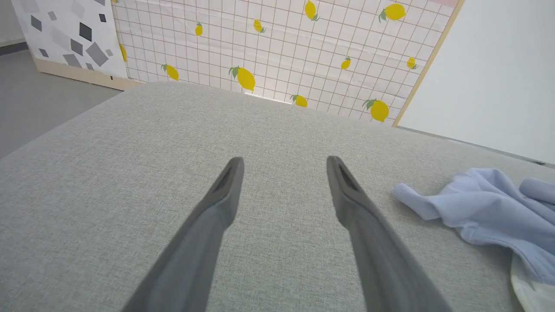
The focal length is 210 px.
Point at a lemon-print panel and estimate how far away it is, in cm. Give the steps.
Location: (281, 51)
Endpoints: (126, 63), (430, 63)
Size in the image = 430 - 126 = 304 px
True size ~ 127.7 cm
Depth = focal length * true size / size in the image = 210 * 127.7 / 304 = 88.2 cm
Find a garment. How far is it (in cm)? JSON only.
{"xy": [485, 212], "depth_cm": 20.3}
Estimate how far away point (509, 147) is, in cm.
108.4
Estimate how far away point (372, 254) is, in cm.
6.0
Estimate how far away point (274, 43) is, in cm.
81.9
